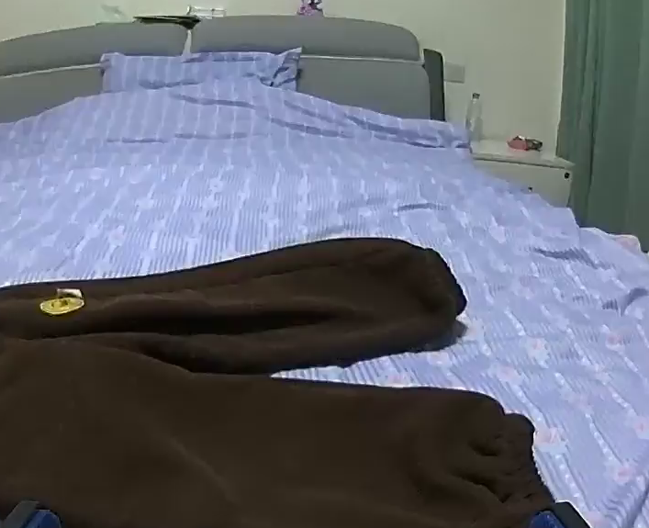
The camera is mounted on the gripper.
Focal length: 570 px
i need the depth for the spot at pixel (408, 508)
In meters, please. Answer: About 0.30 m
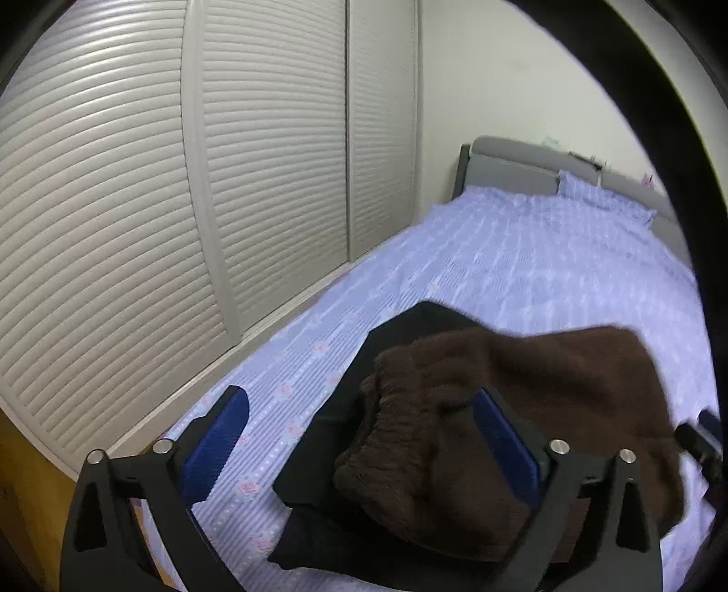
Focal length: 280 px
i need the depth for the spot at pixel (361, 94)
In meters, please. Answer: About 1.12 m
